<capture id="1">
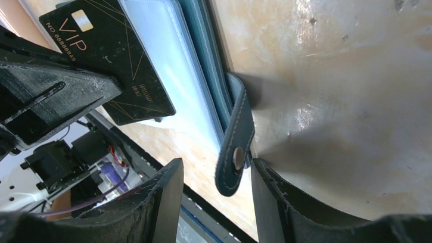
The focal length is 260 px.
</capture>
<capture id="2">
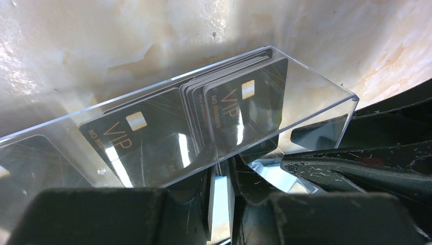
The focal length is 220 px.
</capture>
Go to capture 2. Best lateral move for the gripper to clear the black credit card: right.
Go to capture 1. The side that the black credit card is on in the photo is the left.
